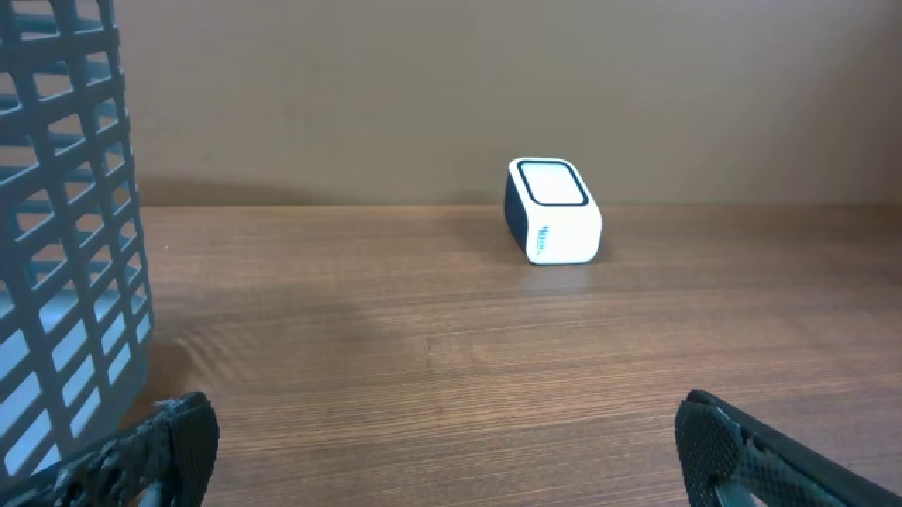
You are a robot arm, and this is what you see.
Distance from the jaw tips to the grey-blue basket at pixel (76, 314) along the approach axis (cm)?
Close to 11 cm.
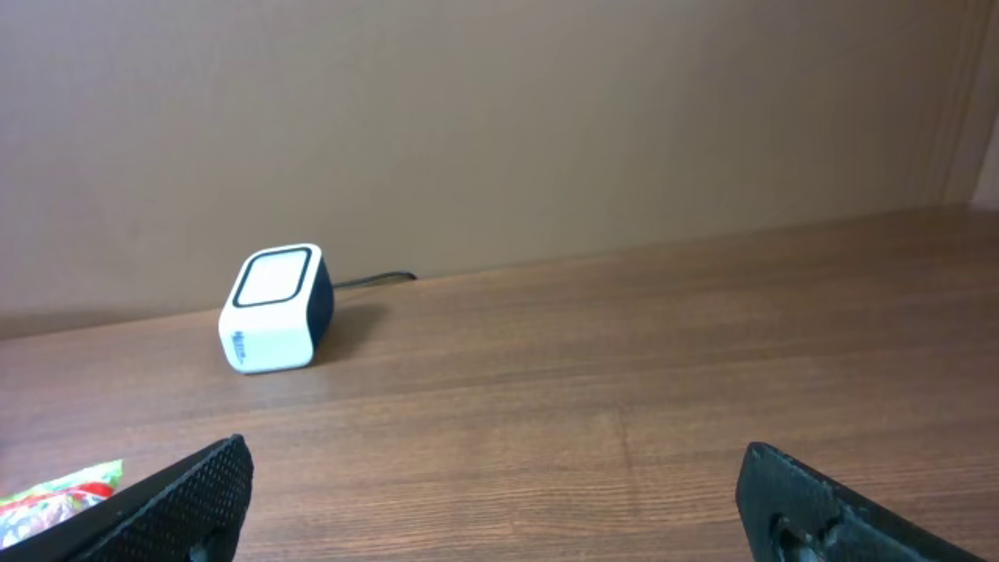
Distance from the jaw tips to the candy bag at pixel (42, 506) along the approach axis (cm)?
Close to 16 cm.
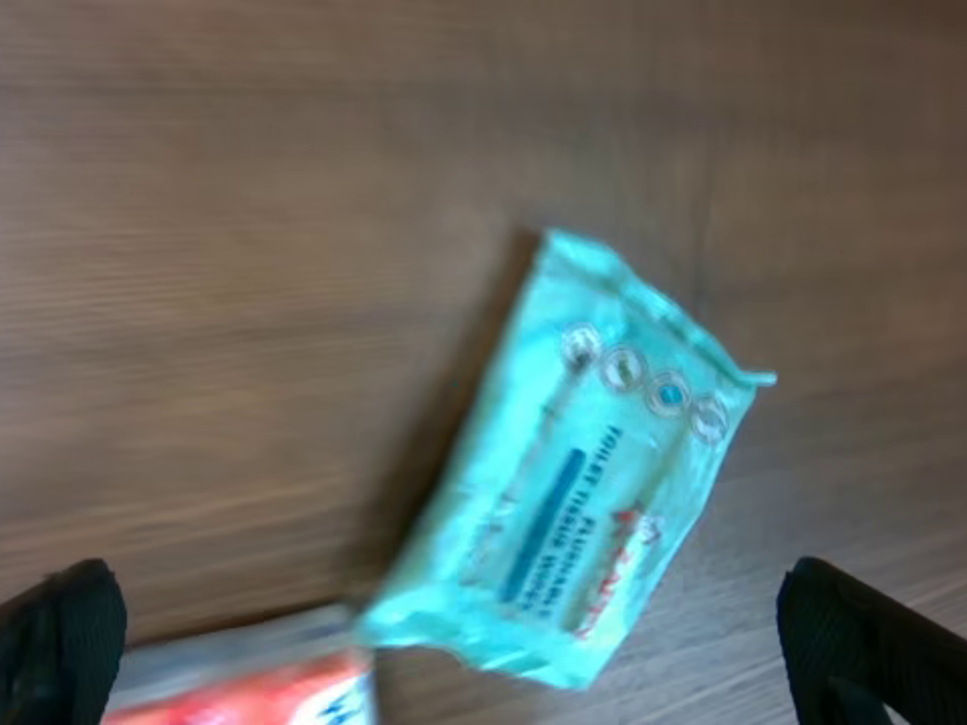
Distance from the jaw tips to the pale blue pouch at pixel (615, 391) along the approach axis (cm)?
Close to 9 cm.
